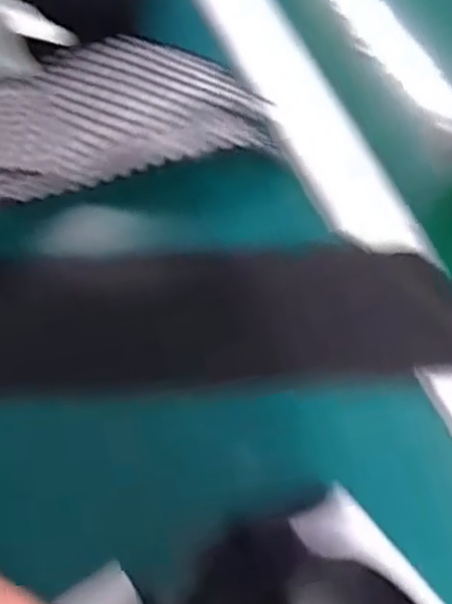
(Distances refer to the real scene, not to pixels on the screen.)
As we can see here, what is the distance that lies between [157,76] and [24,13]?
0.434ft

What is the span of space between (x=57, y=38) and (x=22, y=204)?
0.513ft

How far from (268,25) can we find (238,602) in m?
0.81

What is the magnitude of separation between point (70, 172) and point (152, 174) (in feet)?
0.18

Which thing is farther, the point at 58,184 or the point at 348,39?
the point at 348,39

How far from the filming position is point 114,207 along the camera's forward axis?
50.1cm

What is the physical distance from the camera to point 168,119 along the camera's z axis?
51.4 cm

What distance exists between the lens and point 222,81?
20.84 inches

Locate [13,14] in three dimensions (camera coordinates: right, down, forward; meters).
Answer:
(-0.165, -0.224, 0.561)

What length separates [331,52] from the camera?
0.96m

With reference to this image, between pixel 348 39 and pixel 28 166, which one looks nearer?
pixel 28 166

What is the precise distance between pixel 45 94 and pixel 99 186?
8.3 cm

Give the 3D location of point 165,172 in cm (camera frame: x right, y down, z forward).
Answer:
(-4.1, -8.7, 49.5)

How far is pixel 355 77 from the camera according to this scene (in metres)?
0.99

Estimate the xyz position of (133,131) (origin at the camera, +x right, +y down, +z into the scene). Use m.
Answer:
(-0.065, -0.118, 0.509)

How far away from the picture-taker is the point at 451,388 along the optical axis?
0.45 meters

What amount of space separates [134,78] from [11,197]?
0.12m

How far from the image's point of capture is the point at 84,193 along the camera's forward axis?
0.50 meters

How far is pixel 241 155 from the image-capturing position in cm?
49.7

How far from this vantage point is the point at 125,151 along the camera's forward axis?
0.50 m
